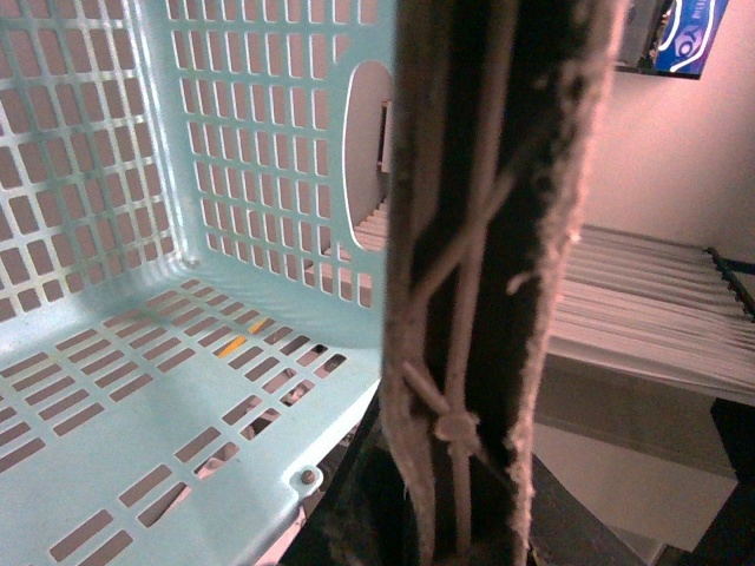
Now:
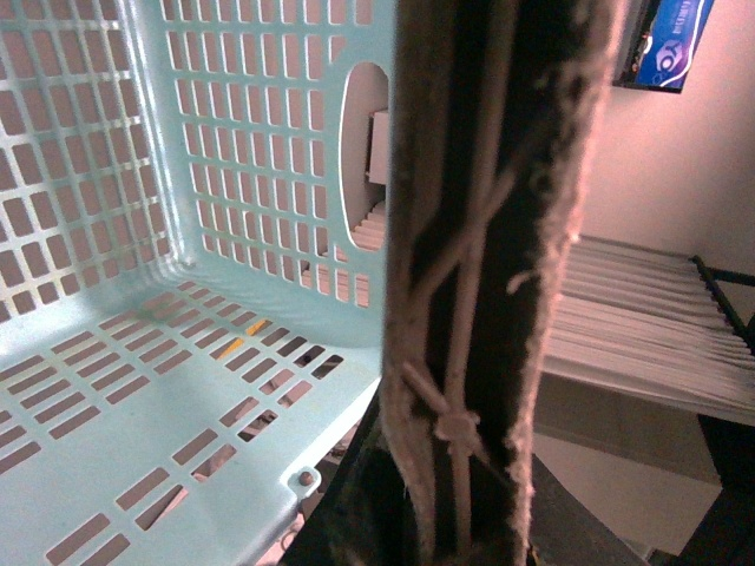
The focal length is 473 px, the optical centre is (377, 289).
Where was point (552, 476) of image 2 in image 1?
on the gripper
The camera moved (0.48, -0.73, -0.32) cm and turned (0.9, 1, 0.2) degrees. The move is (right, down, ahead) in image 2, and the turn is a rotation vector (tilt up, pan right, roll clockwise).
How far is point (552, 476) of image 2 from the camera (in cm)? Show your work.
Match in image 1: it moves with the camera, so can't triangulate
Depth ≈ 6.6 cm
